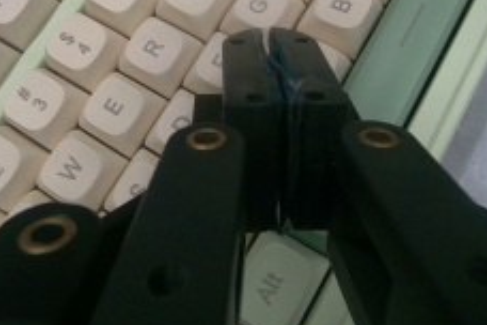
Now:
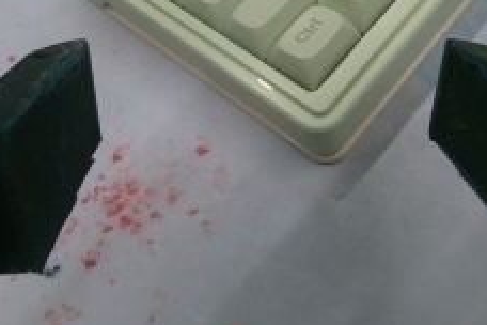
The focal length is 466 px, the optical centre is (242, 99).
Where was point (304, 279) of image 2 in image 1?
out of view
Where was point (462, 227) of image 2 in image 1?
out of view
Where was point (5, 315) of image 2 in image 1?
out of view
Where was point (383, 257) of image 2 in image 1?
out of view
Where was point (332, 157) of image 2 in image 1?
out of view
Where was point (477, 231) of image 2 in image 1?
out of view
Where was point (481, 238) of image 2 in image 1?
out of view
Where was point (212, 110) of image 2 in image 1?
out of view
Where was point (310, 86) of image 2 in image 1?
out of view
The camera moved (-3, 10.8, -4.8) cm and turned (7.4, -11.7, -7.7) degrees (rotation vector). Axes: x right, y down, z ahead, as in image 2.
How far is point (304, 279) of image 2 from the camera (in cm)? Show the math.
Match in image 1: out of view, so can't triangulate
Depth by eye ≈ 12.7 cm
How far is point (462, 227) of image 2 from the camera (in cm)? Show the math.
Match in image 1: out of view, so can't triangulate
Depth by eye ≈ 12.2 cm
